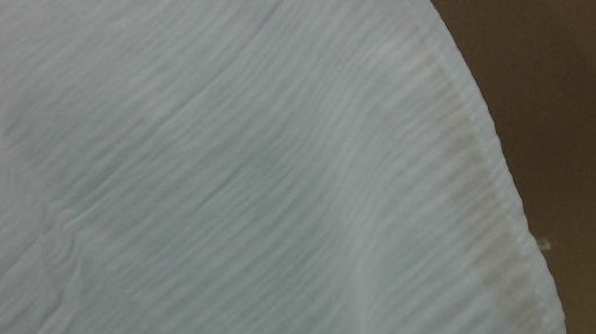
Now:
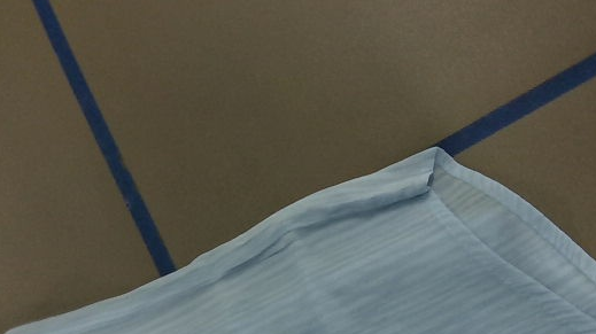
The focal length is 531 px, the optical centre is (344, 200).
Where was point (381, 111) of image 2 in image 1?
out of view
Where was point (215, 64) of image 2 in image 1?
out of view
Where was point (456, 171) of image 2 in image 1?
out of view
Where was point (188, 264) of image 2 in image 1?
out of view
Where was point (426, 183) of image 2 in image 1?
out of view
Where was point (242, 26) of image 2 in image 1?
out of view
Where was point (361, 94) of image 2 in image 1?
out of view
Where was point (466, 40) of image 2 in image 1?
out of view
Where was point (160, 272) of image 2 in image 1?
out of view
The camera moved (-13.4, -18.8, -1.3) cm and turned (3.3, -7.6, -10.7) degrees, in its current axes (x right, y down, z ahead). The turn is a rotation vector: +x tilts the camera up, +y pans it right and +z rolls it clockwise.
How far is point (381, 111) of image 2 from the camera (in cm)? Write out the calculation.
Match in image 1: out of view, so can't triangulate
Depth ~ 27.0 cm
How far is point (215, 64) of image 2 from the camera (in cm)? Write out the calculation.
Match in image 1: out of view, so can't triangulate
Depth ~ 29.1 cm
